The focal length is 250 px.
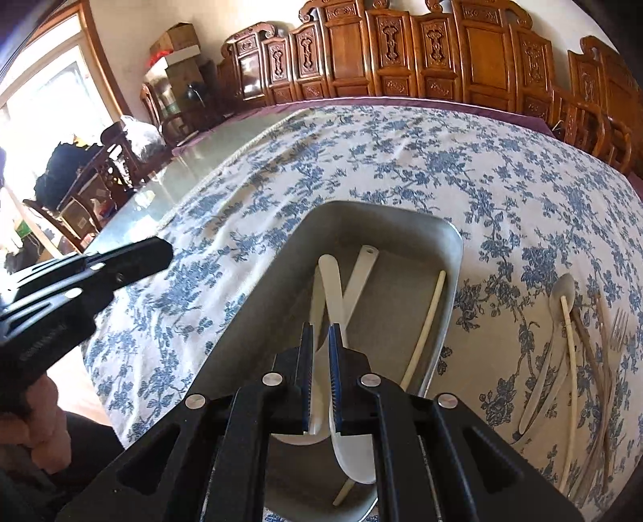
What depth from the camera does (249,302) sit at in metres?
0.158

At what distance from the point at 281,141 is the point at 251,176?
164 millimetres

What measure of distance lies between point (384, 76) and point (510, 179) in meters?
1.061

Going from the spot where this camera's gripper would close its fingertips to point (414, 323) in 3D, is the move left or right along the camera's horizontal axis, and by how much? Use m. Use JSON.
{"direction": "right", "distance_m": 0.070}

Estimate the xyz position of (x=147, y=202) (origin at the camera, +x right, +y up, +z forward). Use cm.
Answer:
(-43.2, 17.1, 49.2)

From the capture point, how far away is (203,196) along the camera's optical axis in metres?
0.397

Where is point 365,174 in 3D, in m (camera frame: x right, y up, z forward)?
(0.062, 0.132, 0.315)

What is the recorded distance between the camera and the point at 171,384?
0.604 ft

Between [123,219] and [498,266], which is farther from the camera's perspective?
[123,219]

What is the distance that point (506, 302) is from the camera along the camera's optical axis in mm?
161

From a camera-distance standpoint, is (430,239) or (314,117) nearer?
(430,239)

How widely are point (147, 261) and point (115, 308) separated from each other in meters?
0.275

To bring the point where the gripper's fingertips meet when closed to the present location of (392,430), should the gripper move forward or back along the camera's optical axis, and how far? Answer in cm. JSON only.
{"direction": "back", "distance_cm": 7.4}

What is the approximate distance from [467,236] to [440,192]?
7.7 centimetres

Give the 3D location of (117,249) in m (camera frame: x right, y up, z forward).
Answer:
(-0.109, 0.011, 0.100)

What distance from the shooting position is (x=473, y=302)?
17.2cm

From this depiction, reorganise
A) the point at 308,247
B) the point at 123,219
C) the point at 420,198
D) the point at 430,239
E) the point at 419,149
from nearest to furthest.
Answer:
1. the point at 430,239
2. the point at 308,247
3. the point at 420,198
4. the point at 419,149
5. the point at 123,219

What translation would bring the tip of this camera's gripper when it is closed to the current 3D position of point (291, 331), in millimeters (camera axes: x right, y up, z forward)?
(-24, -12, 65)

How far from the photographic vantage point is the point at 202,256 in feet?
0.923

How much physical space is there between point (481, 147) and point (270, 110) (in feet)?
4.249

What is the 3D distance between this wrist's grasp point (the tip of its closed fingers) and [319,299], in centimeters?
7.1

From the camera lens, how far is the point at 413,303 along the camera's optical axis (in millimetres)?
184

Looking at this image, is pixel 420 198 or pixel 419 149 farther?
pixel 419 149

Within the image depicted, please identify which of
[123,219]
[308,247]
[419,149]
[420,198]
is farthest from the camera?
[123,219]

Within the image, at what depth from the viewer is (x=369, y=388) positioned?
75mm

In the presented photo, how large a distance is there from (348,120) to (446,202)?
34.9 centimetres

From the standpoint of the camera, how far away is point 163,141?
1.306 m
